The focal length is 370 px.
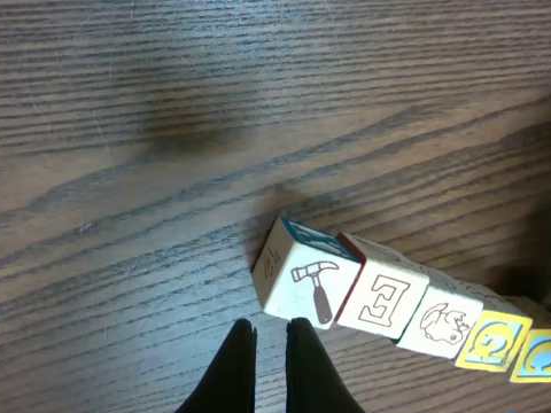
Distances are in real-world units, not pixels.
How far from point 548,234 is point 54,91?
23.3 centimetres

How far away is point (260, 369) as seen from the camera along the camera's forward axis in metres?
0.182

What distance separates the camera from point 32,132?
0.130 m

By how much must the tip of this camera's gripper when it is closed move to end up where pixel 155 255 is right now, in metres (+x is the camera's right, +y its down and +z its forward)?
(-0.046, -0.014, 0.058)

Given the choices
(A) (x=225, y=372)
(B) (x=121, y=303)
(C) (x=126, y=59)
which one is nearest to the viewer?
(A) (x=225, y=372)

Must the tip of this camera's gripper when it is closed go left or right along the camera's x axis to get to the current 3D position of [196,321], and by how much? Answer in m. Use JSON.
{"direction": "left", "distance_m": 0.032}

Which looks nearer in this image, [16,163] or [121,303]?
[16,163]

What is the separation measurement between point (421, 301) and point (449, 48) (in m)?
0.103

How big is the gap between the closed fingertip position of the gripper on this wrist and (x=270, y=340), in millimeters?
88

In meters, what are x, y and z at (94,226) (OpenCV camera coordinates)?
(-0.072, 0.008, 0.145)

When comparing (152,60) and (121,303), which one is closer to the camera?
(152,60)

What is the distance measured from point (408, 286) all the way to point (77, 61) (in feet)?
0.482

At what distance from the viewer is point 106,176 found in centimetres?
14.0

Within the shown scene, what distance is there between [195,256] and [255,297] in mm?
34

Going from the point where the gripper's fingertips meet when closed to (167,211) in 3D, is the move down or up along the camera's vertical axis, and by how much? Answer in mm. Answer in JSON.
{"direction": "up", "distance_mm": 32}

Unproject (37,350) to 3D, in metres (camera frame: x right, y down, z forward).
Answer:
(-0.102, 0.062, 0.155)

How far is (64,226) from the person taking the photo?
142 millimetres

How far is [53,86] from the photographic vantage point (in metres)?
0.128

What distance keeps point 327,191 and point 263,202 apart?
0.092 feet

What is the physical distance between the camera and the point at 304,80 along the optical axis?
0.145m

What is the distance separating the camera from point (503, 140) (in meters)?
0.171

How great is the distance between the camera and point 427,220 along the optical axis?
0.576 ft

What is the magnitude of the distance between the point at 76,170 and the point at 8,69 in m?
0.039

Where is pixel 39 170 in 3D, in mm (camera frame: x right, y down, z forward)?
(-87, -13, 135)

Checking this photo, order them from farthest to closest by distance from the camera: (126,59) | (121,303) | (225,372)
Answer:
(121,303) > (126,59) > (225,372)

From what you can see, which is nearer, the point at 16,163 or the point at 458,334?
the point at 16,163

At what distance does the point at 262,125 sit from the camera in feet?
0.481
